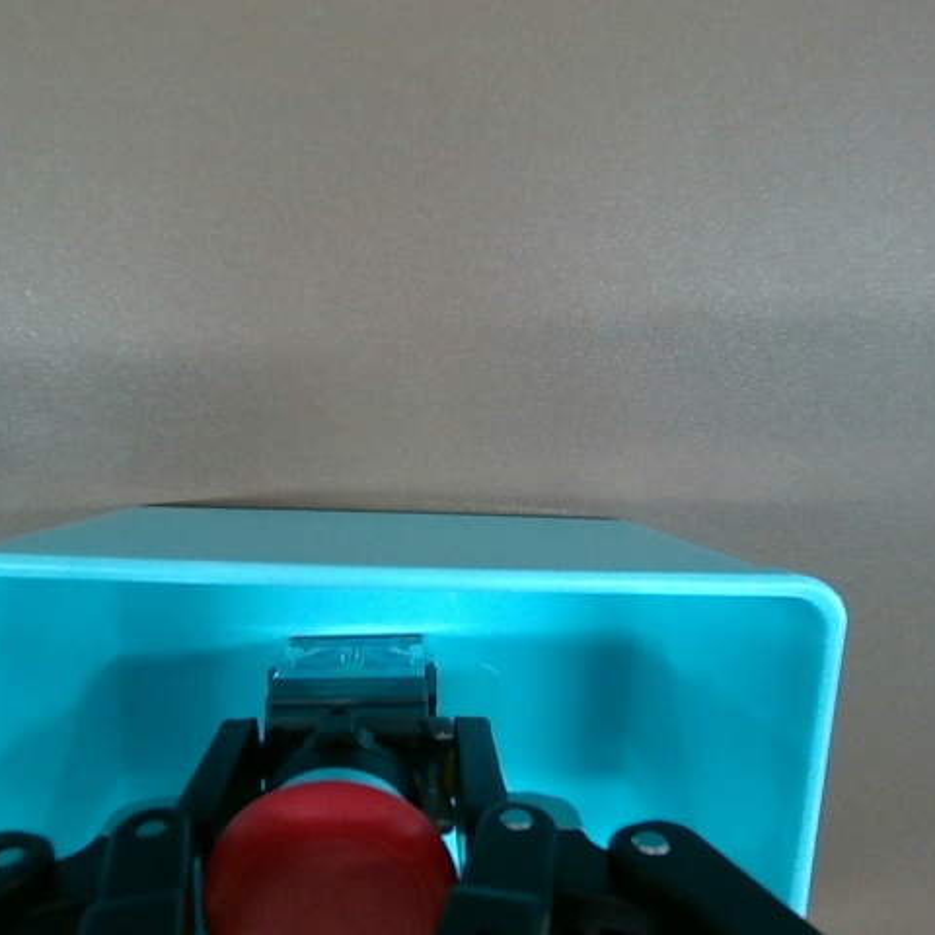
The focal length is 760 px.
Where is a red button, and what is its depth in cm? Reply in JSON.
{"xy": [322, 858], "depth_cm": 10.6}
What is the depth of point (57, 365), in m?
0.17
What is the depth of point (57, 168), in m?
0.17
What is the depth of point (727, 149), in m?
0.17
